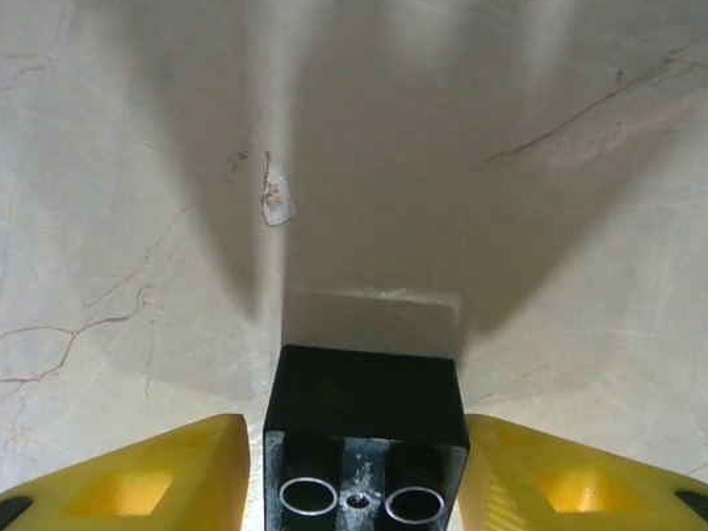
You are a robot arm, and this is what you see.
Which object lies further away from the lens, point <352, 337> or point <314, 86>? point <352, 337>
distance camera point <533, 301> 8.7 centimeters
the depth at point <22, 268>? 8.7 centimeters
